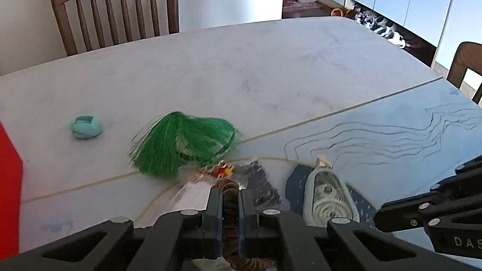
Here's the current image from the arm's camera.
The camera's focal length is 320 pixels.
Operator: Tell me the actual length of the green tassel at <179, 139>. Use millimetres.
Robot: Around 115 mm, longest side.
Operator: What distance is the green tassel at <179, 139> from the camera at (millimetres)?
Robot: Depth: 306 mm.
